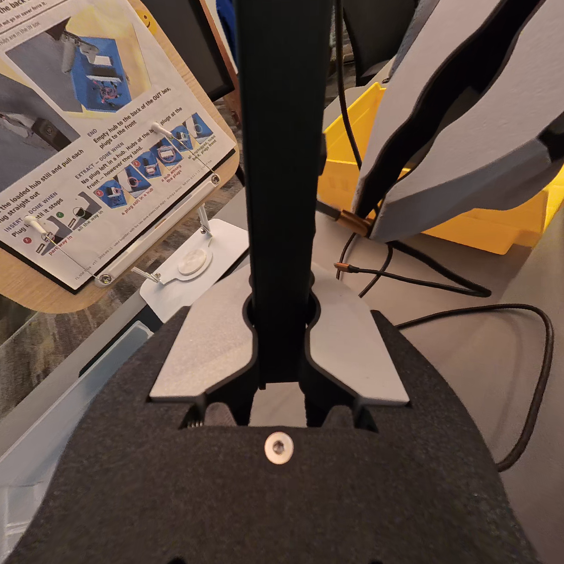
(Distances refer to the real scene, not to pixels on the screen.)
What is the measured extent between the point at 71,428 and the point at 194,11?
3.117 feet

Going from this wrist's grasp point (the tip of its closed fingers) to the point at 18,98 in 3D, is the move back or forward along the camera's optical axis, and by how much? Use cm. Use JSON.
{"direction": "forward", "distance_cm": 9.2}

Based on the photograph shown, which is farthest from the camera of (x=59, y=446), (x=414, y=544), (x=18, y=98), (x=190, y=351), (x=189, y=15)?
(x=189, y=15)

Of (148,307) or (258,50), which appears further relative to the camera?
(148,307)

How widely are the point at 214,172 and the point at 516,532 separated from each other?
389mm

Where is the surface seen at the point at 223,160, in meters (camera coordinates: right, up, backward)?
(-0.085, 0.177, -0.345)

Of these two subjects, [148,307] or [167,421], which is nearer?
[167,421]

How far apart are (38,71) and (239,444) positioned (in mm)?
393

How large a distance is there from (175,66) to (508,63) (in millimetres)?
374

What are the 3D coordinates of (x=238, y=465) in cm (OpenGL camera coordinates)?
(-0.8, -3.6, -4.7)

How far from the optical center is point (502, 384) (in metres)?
0.21

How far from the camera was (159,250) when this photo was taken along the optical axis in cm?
197.5

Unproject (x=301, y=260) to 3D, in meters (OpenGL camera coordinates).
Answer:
(0.007, 0.007, -0.079)

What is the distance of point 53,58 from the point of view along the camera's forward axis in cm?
24.4

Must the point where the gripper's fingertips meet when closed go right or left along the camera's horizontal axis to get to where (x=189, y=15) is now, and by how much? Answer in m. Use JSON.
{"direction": "left", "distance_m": 0.245}

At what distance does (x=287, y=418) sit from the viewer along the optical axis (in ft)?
0.85

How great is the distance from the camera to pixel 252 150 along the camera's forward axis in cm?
6.2

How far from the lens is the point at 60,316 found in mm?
1967

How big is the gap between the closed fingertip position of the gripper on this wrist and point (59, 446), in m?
0.34

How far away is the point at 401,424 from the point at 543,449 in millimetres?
233

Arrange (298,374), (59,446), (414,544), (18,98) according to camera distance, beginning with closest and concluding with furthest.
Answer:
(414,544) → (298,374) → (18,98) → (59,446)

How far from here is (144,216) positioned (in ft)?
0.99

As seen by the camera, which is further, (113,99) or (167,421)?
(113,99)

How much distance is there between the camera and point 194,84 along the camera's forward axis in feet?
1.03

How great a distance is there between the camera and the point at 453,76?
8.4cm

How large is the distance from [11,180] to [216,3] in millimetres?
3314

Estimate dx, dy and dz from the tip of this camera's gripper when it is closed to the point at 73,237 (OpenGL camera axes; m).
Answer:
(-0.240, 0.043, -0.130)
